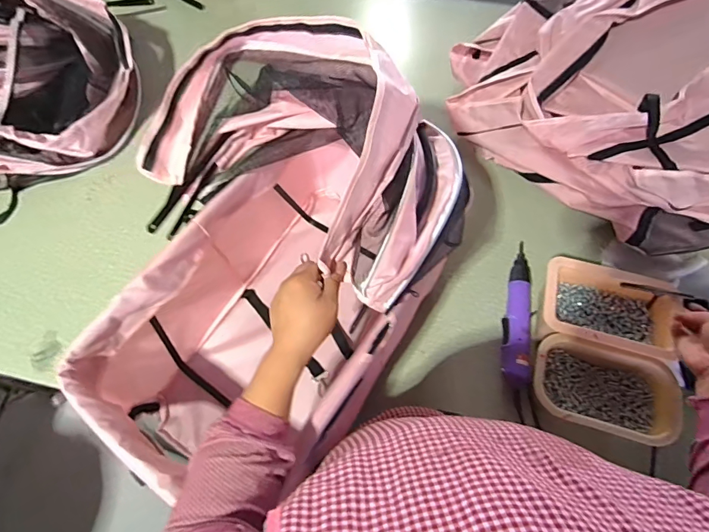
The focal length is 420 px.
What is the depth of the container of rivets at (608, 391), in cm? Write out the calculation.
Opposite edges: (534, 365), (683, 412)
True size: about 24.4 cm
Apparent size = sqrt((683 - 534)^2 + (412 - 365)^2) = 156 px
Depth = focal length * true size / apparent size = 420 * 24.4 / 156 = 65.7 cm
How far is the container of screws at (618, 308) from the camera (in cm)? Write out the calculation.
Opposite edges: (545, 283), (682, 306)
True size: about 23.0 cm
Apparent size = sqrt((682 - 545)^2 + (306 - 283)^2) = 139 px
Depth = focal length * true size / apparent size = 420 * 23.0 / 139 = 69.5 cm
